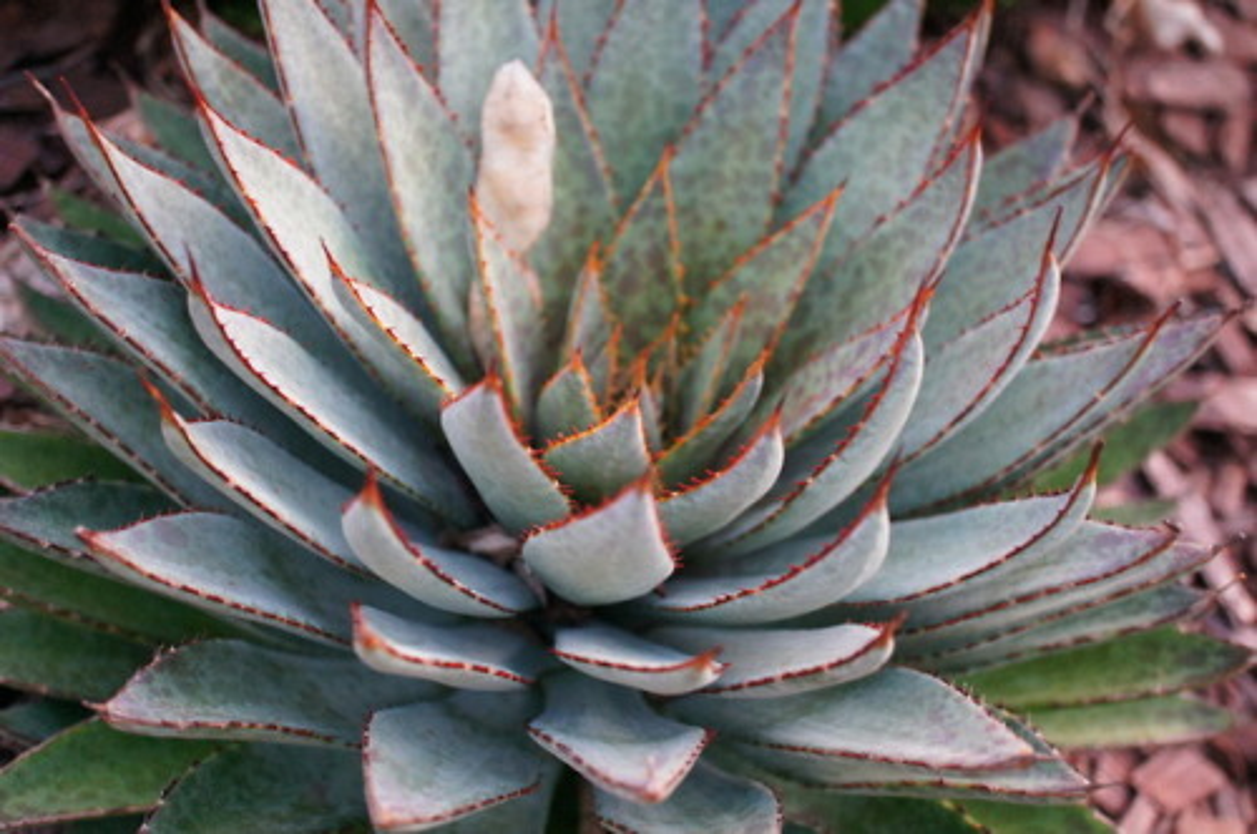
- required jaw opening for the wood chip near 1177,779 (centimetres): 2.5
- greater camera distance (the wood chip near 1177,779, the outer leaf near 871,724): wood chip
